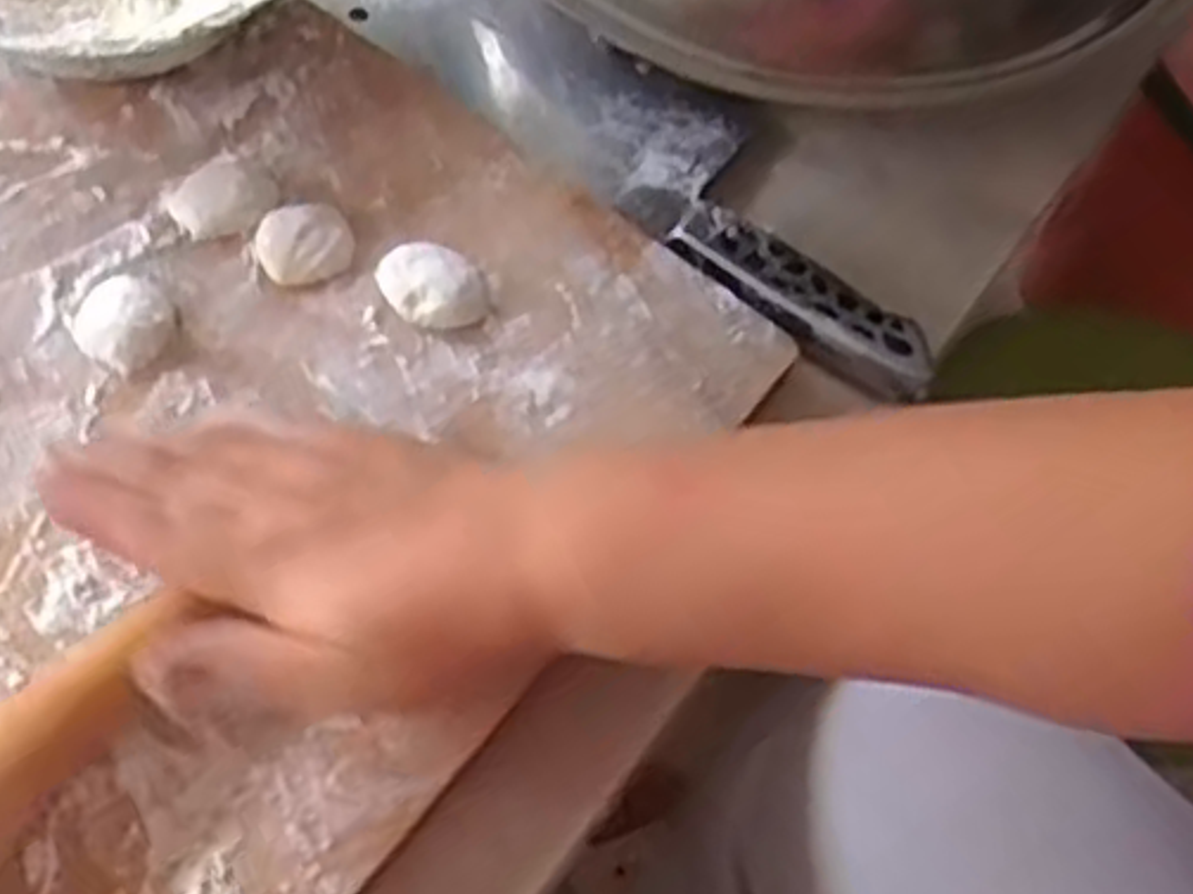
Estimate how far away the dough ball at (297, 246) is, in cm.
47.5
